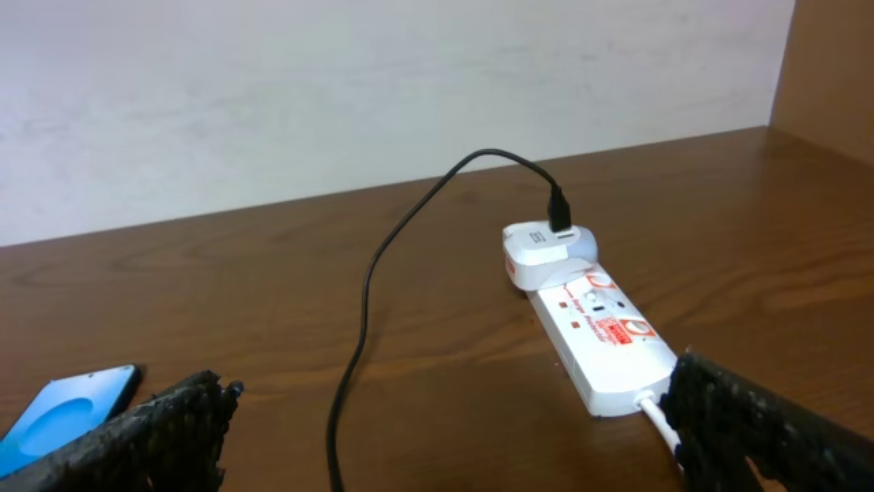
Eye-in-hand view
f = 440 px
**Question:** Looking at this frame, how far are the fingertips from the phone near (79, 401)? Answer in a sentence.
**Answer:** The phone near (79, 401) is located 14.2 in from the end effector's fingertips.

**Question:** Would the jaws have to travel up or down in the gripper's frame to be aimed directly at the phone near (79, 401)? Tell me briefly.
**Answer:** The gripper should go down.

